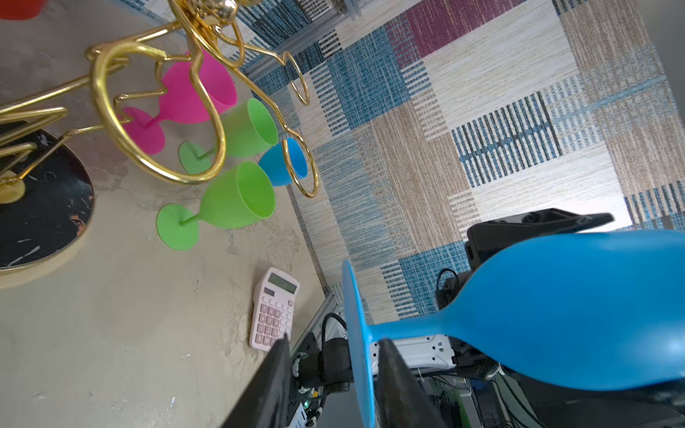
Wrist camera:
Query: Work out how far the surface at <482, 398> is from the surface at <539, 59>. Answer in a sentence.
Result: From the surface at <482, 398> to the surface at <539, 59> it is 878 millimeters.
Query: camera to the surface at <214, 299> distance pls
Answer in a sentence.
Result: The z-distance from the camera to the surface at <214, 299> is 449 millimeters.
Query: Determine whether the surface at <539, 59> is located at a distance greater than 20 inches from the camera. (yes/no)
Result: yes
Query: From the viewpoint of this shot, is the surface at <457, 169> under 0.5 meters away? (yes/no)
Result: no
